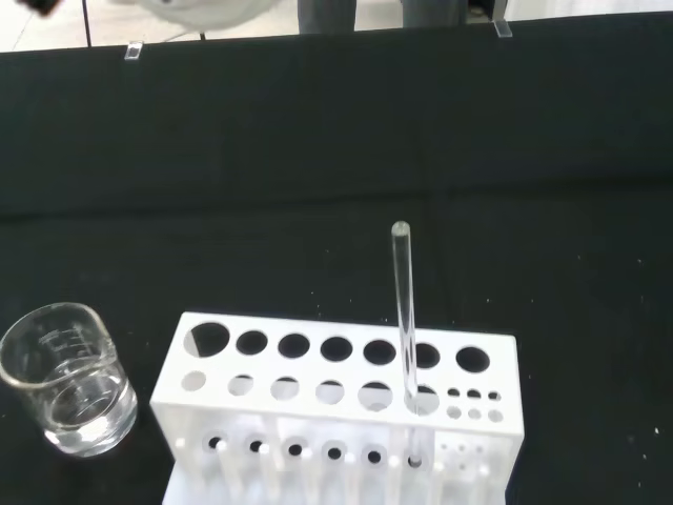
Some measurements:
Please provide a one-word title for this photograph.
Labware
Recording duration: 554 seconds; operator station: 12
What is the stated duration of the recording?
554 seconds
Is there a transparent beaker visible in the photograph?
Yes, there is.
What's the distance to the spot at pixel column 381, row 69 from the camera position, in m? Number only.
0.816
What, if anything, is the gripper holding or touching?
Nothing visible; no gripper is in view.
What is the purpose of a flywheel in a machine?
A flywheel stores rotational energy and helps to keep the speed of a machine steady.
